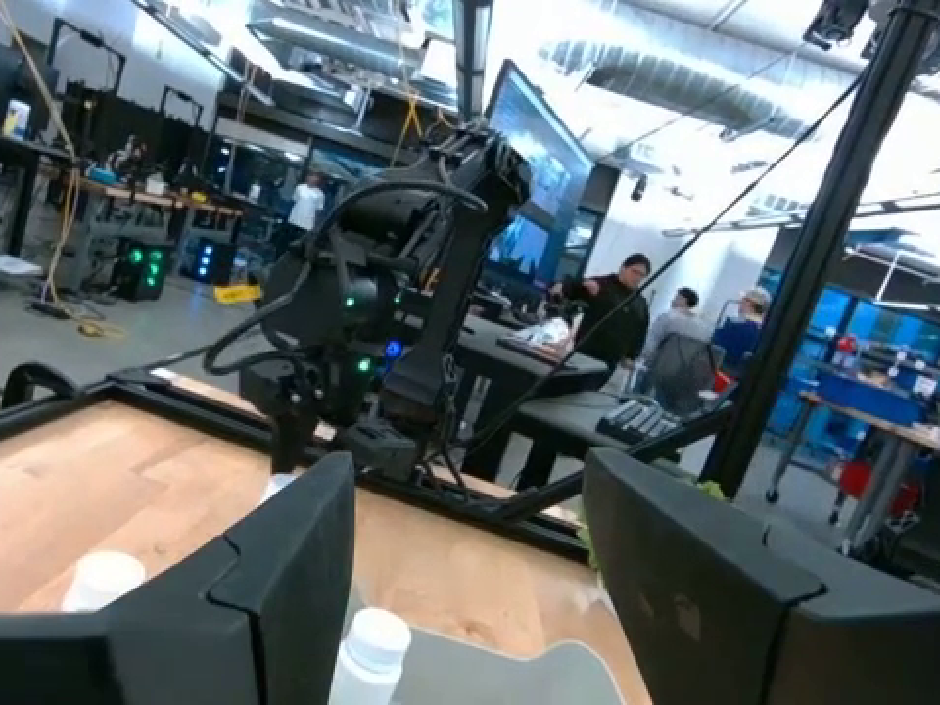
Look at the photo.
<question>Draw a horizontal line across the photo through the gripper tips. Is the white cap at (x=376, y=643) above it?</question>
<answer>no</answer>
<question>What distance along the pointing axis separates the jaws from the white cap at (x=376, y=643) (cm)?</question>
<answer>18.8</answer>
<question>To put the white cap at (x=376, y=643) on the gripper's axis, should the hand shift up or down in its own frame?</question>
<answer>down</answer>
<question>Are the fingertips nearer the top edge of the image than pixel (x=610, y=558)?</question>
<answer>yes</answer>
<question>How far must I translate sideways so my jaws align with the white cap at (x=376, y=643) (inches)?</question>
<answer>1.1 left</answer>
